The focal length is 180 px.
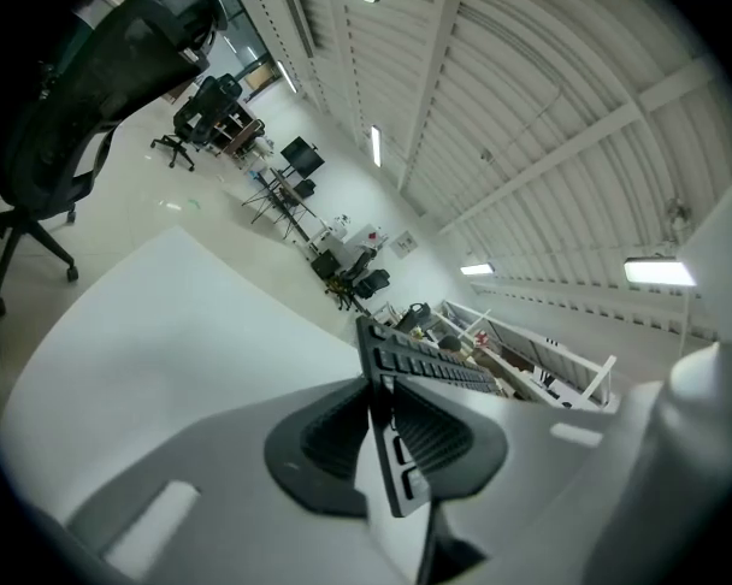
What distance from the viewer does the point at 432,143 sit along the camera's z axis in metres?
2.16

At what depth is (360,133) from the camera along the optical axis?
3.42 metres

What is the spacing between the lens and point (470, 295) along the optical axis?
4233mm

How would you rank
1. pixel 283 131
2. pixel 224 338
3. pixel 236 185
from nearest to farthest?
pixel 224 338, pixel 236 185, pixel 283 131

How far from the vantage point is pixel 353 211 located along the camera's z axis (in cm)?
405.6

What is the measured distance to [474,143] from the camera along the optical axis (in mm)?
1573

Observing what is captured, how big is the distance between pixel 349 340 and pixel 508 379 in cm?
207.5

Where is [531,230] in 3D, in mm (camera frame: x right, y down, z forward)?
(2069, -778, 1728)

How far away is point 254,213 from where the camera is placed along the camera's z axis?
8.258ft

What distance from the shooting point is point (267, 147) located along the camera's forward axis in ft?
10.30

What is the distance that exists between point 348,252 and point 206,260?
11.508 feet

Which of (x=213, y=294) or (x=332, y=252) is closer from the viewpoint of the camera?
(x=213, y=294)

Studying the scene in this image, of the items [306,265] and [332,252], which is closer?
[306,265]

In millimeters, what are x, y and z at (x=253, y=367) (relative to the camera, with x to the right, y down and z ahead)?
(-179, 120, 254)

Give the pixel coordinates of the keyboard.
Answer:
(401,382)

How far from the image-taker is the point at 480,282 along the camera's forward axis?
12.272ft

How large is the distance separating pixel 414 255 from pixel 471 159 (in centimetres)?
242.4

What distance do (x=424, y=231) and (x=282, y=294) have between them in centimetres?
344.1
